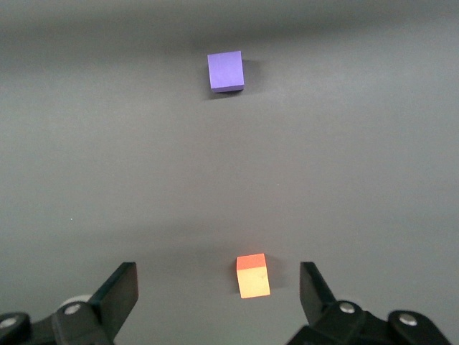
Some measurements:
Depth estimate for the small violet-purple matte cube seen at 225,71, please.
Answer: 503 millimetres
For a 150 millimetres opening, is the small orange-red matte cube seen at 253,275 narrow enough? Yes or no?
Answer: yes
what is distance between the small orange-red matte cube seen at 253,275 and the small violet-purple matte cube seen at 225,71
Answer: 395 millimetres
